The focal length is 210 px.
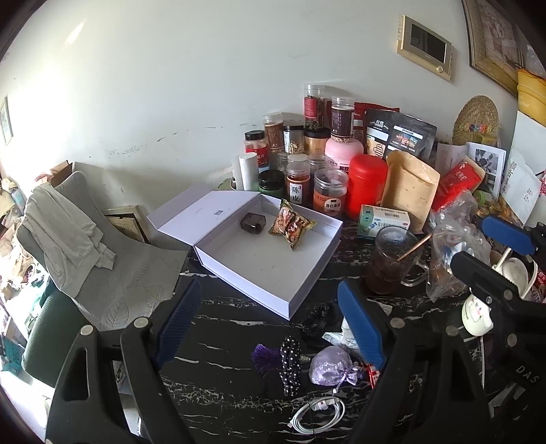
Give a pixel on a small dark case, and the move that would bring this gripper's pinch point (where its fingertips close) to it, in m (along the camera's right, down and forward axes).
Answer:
(250,222), offset (-0.046, -0.033, 0.379)

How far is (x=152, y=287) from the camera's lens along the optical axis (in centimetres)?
74.9

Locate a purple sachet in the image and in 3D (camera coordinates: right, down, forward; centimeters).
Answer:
[332, 369], at (8.7, 20.6, 23.3)

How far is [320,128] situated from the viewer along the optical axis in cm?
58.2

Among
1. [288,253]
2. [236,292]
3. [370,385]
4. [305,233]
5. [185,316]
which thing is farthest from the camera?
[305,233]

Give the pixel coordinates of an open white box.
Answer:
[303, 273]

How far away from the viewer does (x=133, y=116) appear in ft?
1.981

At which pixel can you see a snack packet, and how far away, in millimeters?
(291, 225), 465 millimeters

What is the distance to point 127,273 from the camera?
767 mm

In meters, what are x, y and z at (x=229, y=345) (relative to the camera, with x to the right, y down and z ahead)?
(-0.070, 0.212, 0.313)

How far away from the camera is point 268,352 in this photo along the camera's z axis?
29.1 centimetres

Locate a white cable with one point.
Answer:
(317,415)

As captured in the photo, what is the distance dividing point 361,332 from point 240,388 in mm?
286

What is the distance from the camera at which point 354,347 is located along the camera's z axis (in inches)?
10.30

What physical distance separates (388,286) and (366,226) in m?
0.164

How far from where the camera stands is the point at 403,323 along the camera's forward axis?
69 millimetres

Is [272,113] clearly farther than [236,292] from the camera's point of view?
Yes

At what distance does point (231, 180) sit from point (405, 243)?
58.3cm

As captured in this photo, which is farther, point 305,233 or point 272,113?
point 272,113

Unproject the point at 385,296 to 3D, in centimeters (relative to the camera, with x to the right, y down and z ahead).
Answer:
(22.5, 14.7, 35.2)

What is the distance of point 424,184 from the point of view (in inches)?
14.23

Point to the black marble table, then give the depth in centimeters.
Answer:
[232, 376], 27.0 centimeters

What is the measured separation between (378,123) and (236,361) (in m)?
0.641
